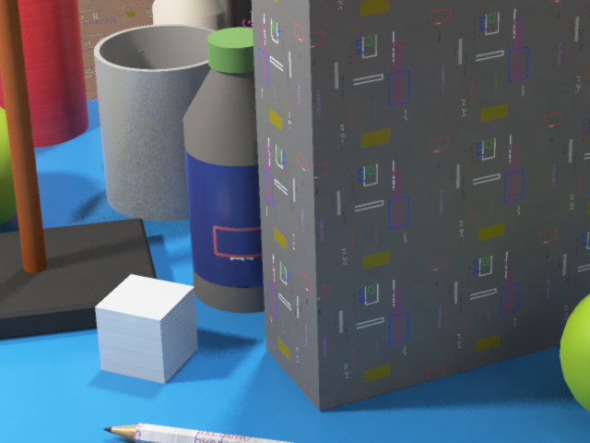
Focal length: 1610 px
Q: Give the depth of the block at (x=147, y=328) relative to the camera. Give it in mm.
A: The distance between the lens and the block at (x=147, y=328) is 766 millimetres.
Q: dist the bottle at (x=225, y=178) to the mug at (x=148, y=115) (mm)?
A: The distance from the bottle at (x=225, y=178) to the mug at (x=148, y=115) is 120 millimetres.
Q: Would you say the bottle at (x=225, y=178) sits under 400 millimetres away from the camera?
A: no
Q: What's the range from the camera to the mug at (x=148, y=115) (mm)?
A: From the lens, the mug at (x=148, y=115) is about 906 millimetres away.
